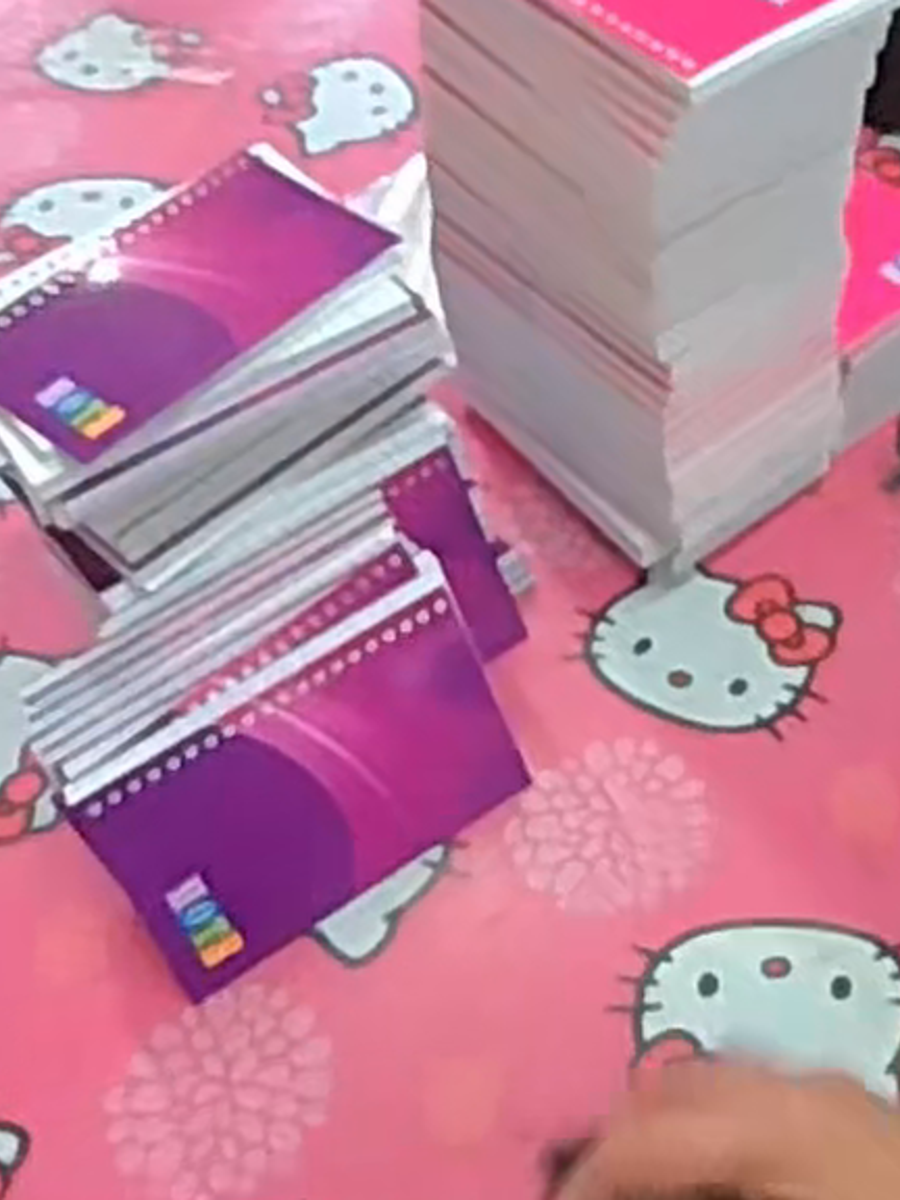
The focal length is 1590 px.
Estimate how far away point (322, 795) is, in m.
0.497
